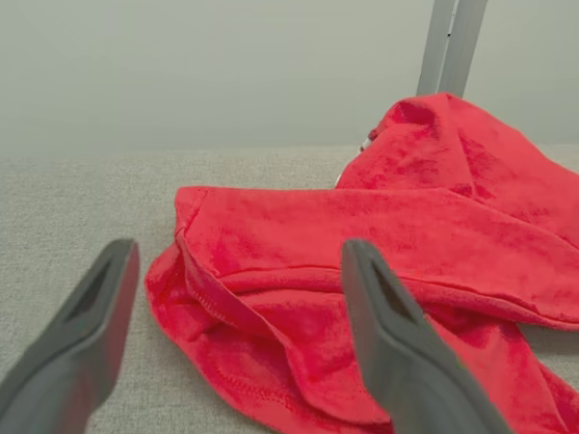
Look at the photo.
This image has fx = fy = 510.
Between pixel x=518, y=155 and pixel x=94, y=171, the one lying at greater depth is pixel x=94, y=171.
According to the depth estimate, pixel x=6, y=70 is 67.1 centimeters from the camera.
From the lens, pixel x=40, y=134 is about 72.8 centimeters away.
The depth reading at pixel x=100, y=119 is 73.5 centimeters.
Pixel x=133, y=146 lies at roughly 76.8 centimeters from the camera.
